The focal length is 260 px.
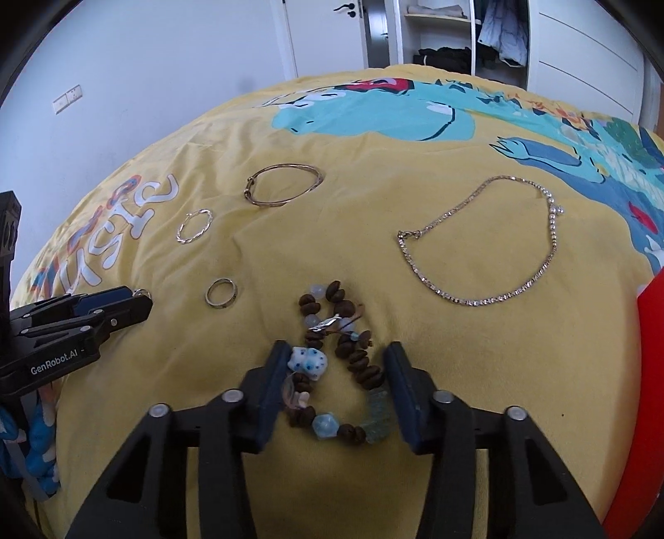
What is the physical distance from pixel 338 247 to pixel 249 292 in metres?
0.056

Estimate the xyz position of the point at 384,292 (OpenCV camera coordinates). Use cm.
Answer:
(2.3, 0.5, 12.4)

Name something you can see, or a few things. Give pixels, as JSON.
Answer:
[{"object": "silver chain necklace", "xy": [490, 244]}]

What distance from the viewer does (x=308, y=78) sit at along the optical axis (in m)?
0.740

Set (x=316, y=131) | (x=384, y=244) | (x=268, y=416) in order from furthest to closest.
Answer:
(x=316, y=131) → (x=384, y=244) → (x=268, y=416)

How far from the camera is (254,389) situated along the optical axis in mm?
80

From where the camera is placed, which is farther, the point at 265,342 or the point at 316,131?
the point at 316,131

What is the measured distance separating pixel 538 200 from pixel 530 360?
0.141m

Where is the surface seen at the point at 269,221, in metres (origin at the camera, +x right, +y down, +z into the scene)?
(-0.047, -0.042, 0.169)

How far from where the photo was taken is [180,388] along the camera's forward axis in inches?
4.00

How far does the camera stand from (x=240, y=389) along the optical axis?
0.263 ft

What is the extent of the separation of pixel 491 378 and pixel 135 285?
0.233m

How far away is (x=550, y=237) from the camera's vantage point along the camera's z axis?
5.15 inches

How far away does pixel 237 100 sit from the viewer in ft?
1.985

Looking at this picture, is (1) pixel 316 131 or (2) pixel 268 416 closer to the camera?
(2) pixel 268 416

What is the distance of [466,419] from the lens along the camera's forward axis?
0.062m

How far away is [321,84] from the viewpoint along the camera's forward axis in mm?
587
